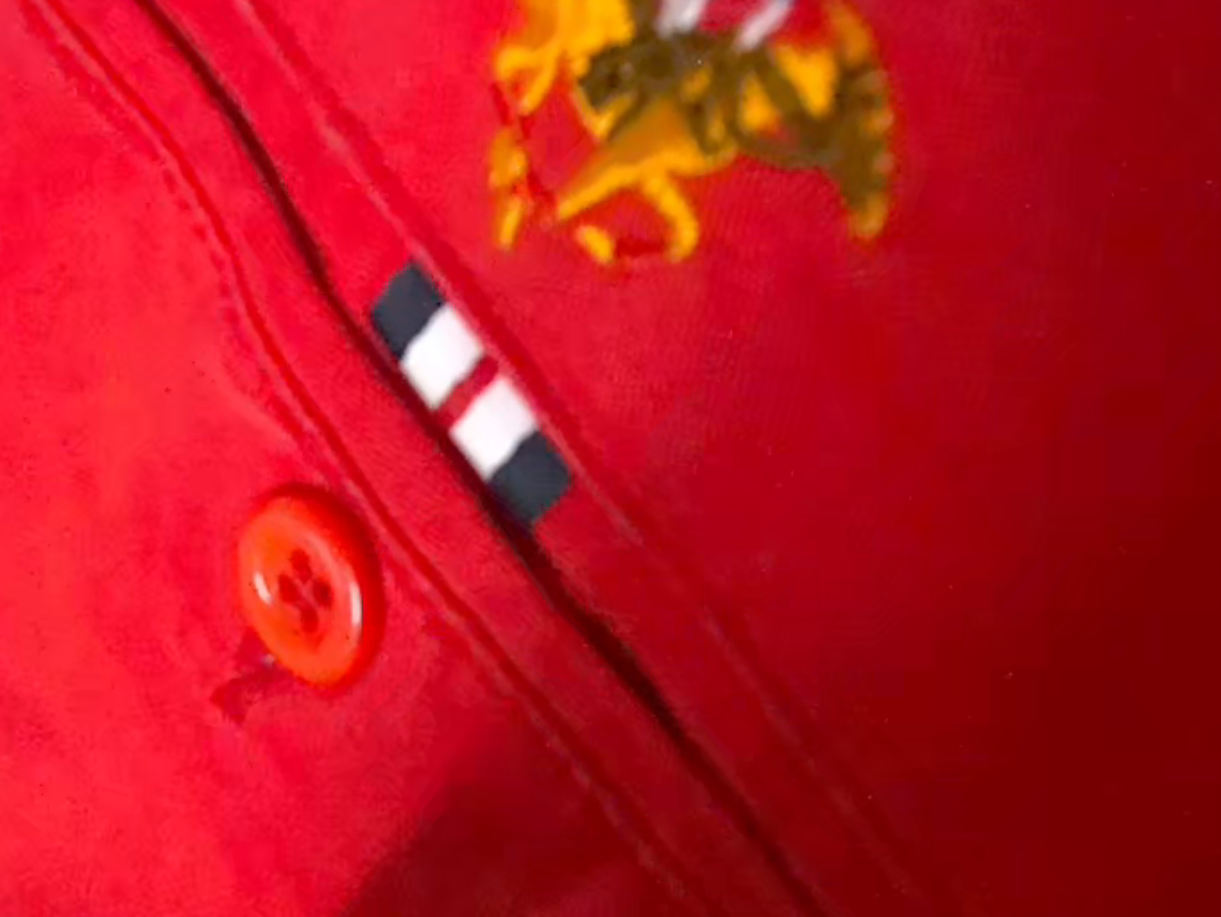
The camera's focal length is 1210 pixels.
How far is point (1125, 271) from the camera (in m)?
0.076
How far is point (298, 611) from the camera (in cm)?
10.3
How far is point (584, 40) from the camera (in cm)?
8.8
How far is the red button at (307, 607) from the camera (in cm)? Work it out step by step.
Real size ≈ 1.6 cm
Endpoints: (300, 491), (313, 685)
Size in the image = √((313 − 300)² + (685 − 491)²) = 194 px
Distance from the camera = focal length × real size / size in the image = 1210 × 1.6 / 194 = 10.0 cm
